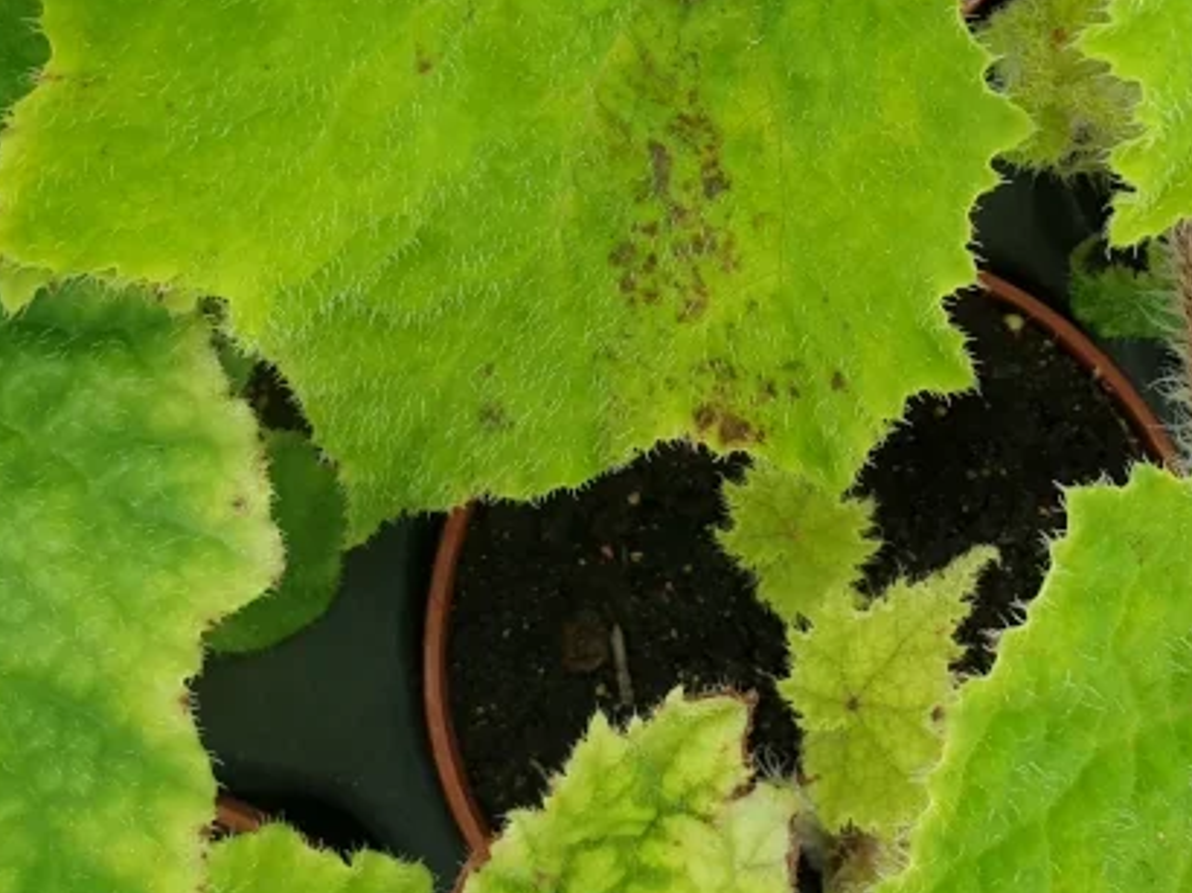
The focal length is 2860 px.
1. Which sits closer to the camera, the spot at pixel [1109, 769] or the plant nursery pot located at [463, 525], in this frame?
The spot at pixel [1109, 769], it seems.
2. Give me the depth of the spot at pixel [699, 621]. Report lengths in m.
Around 0.465 metres.
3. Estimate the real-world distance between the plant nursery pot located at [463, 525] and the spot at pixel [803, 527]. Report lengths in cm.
Roughly 6.3 centimetres in a straight line.
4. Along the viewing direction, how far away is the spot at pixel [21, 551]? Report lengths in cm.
Estimated at 35.8 centimetres.
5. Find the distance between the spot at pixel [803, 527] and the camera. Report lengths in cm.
Somewhere near 42.6 centimetres.
